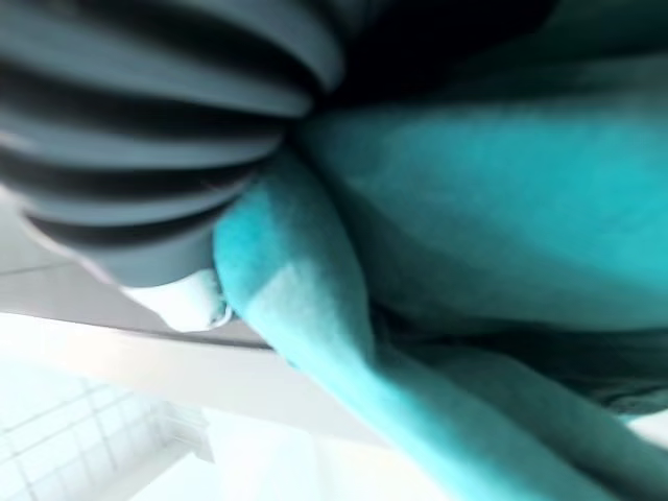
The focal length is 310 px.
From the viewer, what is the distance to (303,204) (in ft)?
0.21

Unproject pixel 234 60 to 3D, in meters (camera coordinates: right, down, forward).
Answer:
(-0.013, -0.029, 0.045)

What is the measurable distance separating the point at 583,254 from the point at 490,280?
0.051ft

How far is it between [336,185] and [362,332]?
1.21 inches

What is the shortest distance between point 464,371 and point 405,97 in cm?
5.5

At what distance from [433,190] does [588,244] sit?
2.7cm

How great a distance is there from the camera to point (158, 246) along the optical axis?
6.8cm

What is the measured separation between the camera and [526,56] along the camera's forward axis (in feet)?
0.21

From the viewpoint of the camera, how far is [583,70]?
50 mm

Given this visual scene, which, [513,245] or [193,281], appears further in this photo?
[193,281]

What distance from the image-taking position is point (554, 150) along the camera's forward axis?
50 mm

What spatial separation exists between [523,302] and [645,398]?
3.7cm

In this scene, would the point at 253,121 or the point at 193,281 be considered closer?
the point at 253,121

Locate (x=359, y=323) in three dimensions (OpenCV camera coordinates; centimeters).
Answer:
(0.7, 1.2, 6.3)

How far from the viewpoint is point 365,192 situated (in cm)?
6.3

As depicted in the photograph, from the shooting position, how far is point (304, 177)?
67mm

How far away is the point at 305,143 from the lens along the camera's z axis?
0.07 m

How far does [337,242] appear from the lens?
65 millimetres

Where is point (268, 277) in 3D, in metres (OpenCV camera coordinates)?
(-0.012, 0.003, 0.069)

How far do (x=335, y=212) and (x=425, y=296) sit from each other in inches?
1.06
